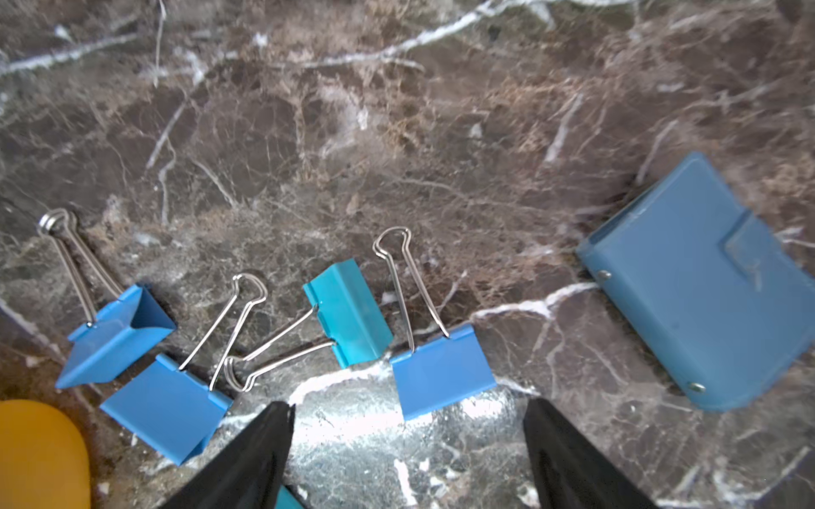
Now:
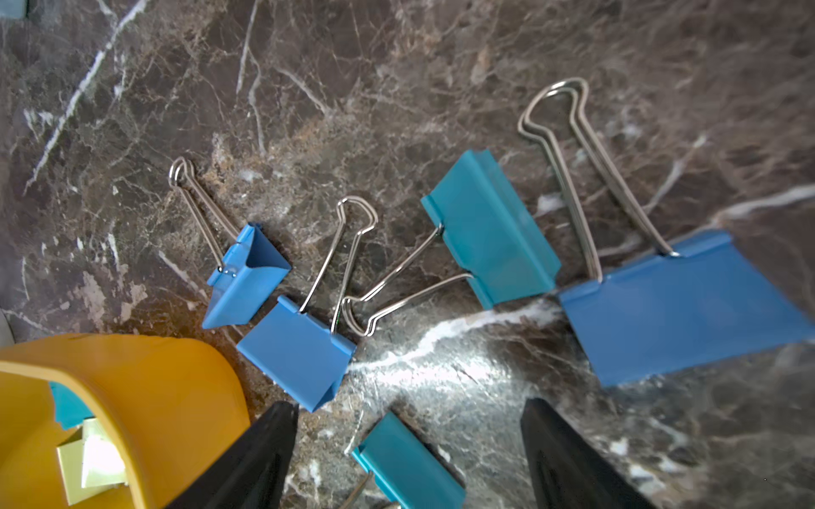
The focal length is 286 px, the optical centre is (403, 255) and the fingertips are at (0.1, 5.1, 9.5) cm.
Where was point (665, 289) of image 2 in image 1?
[444, 357]
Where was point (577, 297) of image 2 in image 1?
[399, 361]
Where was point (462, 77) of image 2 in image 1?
[341, 208]
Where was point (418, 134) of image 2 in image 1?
[307, 237]
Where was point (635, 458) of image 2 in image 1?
[433, 472]
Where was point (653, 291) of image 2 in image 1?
[438, 358]
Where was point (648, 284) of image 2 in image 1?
[437, 354]
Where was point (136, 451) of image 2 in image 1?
out of view
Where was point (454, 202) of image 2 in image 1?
[325, 291]
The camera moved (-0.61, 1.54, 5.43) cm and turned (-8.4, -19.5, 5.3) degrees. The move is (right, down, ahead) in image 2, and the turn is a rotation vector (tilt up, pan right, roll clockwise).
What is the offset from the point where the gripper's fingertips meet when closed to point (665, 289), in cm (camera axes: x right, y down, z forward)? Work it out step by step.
Match in image 1: (444, 357)
Lens distortion: small
Corrected for the turn = (444, 357) rotated by (8.4, 19.5, -5.3) degrees = (557, 311)
Disparity in x = 557 − 665 = -108 px
Pixels from centre = 557 − 403 = 154 px
Depth = (focal length × move right − pixels from centre × move ahead) ÷ disparity = (286 × (-0.61) − 154 × 5.43) ÷ (-108) = (-174.46 − 836.22) ÷ (-108) = -1010.68 ÷ (-108) = 9.4 cm
Right of the camera = (x − centre x) × depth ÷ focal length = (665 − 403) × 9.4 ÷ 286 = 8.6 cm
Down from the camera = (y − centre y) × depth ÷ focal length = (289 − 255) × 9.4 ÷ 286 = 1.1 cm
From the fingertips = (right, down, depth) − fingertips = (8.6, 1.1, 9.4) − (0.1, 5.1, 9.5) = (8.5, -4.0, -0.1) cm
If I closed now, would that point be between the fingertips? no
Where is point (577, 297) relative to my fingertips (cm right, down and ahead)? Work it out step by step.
Match in image 1: (399, 361)
Lens distortion: small
Corrected for the turn = (399, 361) rotated by (8.4, 19.5, -5.3) degrees = (506, 315)
Disparity in x = 506 − 577 = -71 px
Pixels from centre = 506 − 403 = 103 px
Depth = (focal length × move right − pixels from centre × move ahead) ÷ disparity = (286 × (-0.61) − 103 × 5.43) ÷ (-71) = (-174.46 − 559.29) ÷ (-71) = -733.75 ÷ (-71) = 10.3 cm
Right of the camera = (x − centre x) × depth ÷ focal length = (577 − 403) × 10.3 ÷ 286 = 6.3 cm
Down from the camera = (y − centre y) × depth ÷ focal length = (297 − 255) × 10.3 ÷ 286 = 1.5 cm
From the fingertips = (right, down, depth) − fingertips = (6.3, 1.5, 10.3) − (0.1, 5.1, 9.5) = (6.2, -3.6, 0.8) cm
If I closed now, would that point be between the fingertips? no
